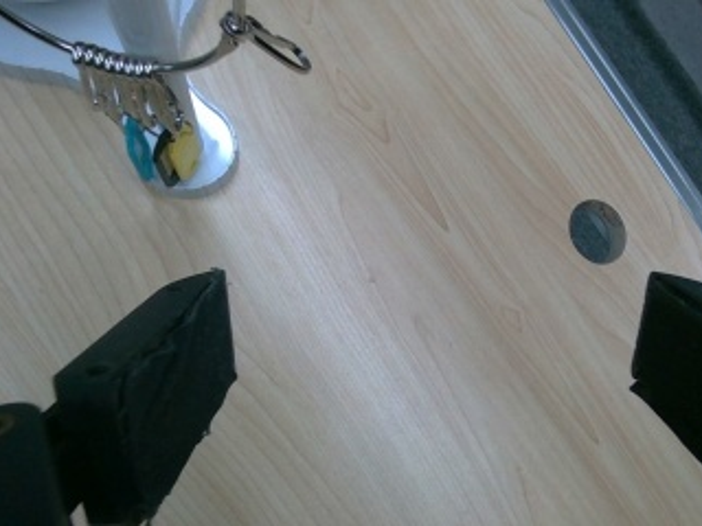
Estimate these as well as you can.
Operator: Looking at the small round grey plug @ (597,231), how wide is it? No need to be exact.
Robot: around 5 cm
